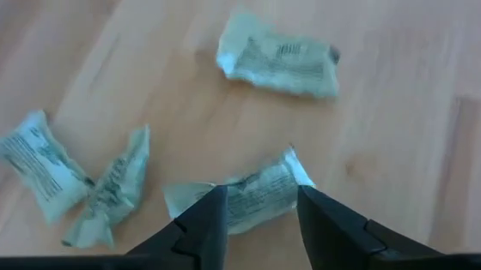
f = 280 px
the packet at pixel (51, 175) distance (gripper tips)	9 centimeters
